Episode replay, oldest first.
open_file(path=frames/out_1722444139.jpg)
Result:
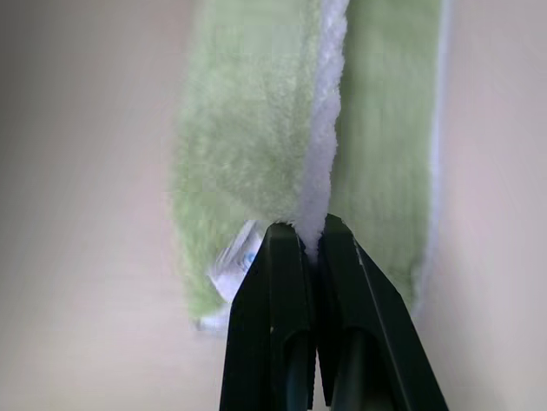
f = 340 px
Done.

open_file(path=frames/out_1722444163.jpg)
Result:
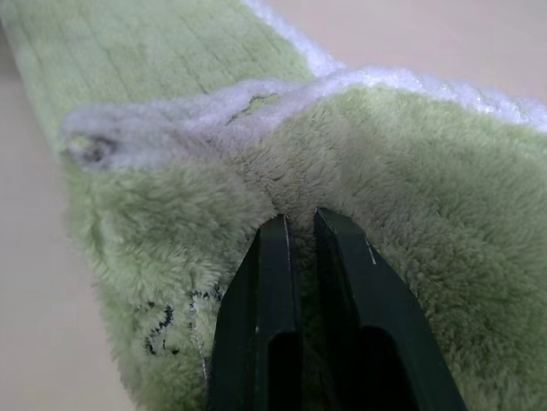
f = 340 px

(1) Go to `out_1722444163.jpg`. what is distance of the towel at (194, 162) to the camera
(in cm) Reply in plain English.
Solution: Relative to the camera, the towel at (194, 162) sits at a depth of 8.9 centimetres.
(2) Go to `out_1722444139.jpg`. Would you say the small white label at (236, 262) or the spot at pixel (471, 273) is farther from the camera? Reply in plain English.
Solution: Depth comparison of the small white label at (236, 262) and the spot at pixel (471, 273): the farther is the spot at pixel (471, 273).
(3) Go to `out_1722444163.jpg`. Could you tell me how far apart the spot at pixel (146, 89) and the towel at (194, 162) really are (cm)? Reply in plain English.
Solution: Straight-line distance, the spot at pixel (146, 89) to the towel at (194, 162): 4.8 centimetres.
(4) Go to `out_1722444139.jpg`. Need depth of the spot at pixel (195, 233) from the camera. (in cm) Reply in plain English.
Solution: The spot at pixel (195, 233) appears at a camera distance of 12.7 centimetres.
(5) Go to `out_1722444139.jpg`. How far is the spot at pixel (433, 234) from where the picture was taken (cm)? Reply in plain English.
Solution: The z-distance from the camera to the spot at pixel (433, 234) is 16.9 centimetres.
